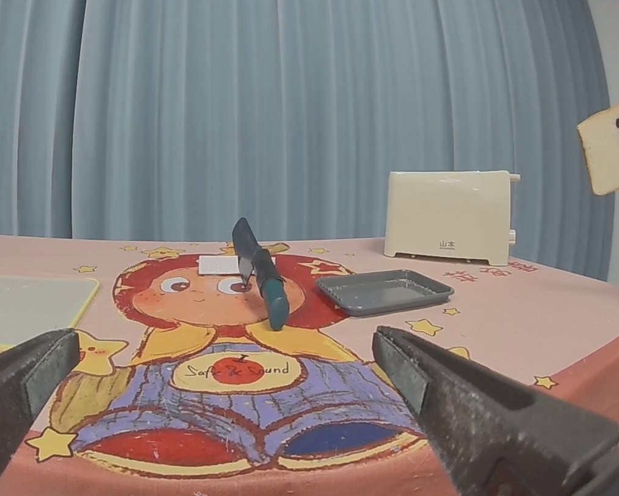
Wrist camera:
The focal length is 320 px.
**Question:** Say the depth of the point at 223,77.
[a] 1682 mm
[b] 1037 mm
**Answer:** b

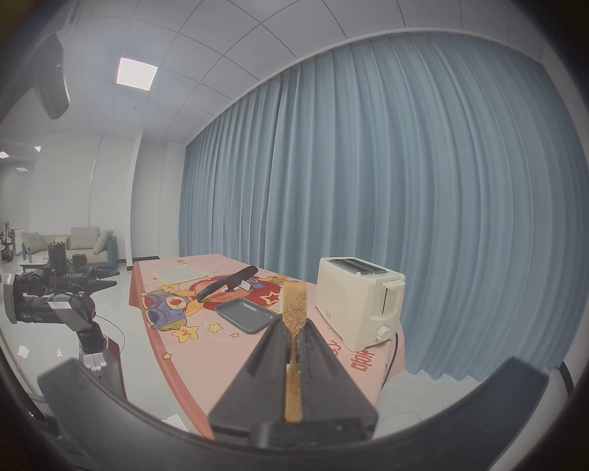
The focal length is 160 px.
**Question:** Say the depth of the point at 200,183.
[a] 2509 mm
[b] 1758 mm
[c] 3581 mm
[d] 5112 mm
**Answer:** a

